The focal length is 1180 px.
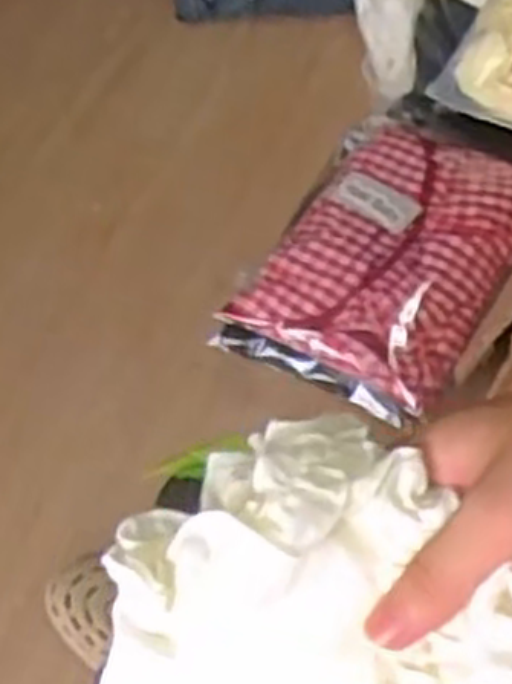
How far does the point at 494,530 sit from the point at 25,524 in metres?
0.84

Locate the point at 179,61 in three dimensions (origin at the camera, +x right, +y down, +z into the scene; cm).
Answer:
(-9.0, -33.1, 141.7)

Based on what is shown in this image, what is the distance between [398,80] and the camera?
1.33 meters

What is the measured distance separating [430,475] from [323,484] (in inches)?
1.40

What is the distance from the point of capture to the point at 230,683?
0.38m

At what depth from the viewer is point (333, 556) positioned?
1.248ft

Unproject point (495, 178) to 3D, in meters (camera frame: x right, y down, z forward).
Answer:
(0.236, -0.160, 1.163)

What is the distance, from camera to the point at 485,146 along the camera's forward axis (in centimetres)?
119.3

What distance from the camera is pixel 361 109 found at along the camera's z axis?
1369 mm

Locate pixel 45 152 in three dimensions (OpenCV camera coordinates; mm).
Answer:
(-244, -219, 1384)

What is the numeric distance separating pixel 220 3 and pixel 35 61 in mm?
229

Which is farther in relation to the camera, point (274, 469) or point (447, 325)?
point (447, 325)

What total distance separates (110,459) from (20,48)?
551mm

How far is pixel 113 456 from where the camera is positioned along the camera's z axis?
1.14 meters

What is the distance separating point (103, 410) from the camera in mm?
1167

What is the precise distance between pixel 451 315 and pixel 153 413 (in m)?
0.31

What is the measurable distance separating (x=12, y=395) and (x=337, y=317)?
0.33 metres

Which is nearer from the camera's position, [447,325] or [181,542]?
[181,542]

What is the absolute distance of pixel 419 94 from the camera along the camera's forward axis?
1287mm

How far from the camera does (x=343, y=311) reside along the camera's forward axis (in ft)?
3.54
